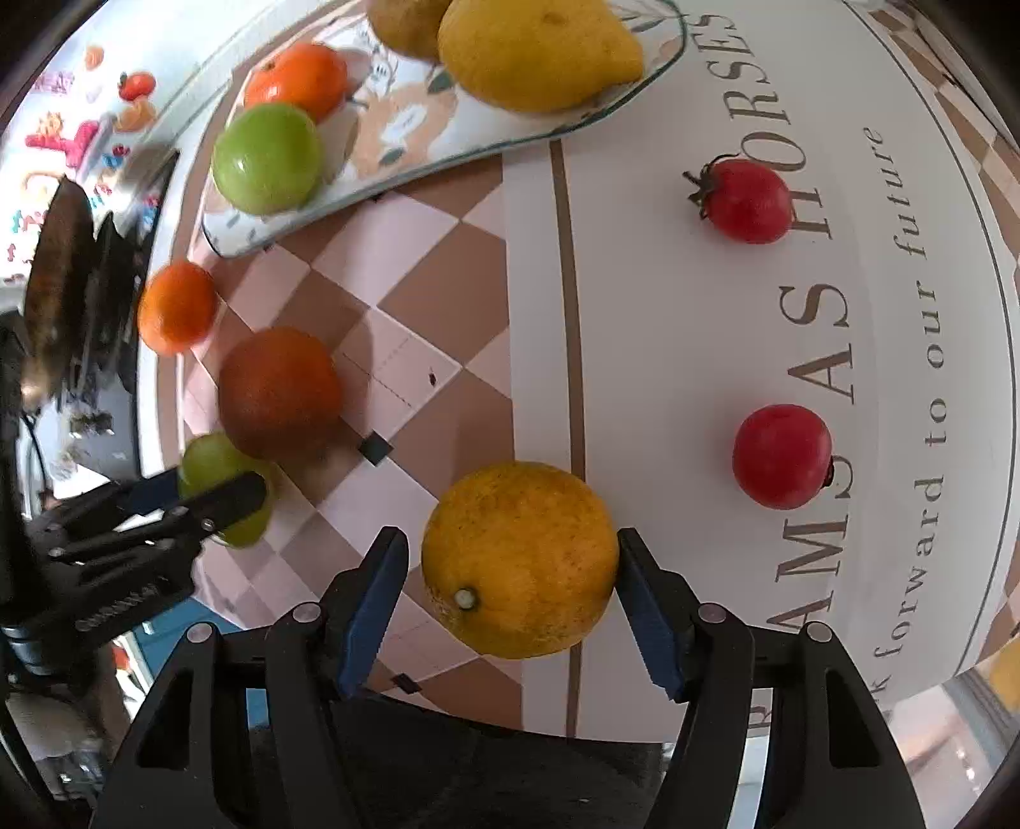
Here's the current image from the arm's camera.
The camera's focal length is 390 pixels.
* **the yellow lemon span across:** 5.3 cm
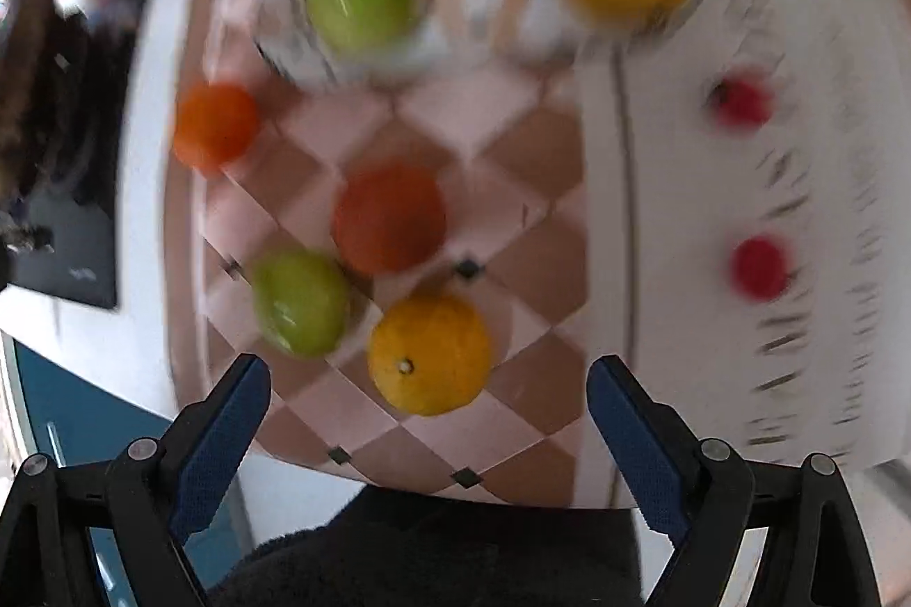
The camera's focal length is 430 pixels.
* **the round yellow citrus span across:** 5.7 cm
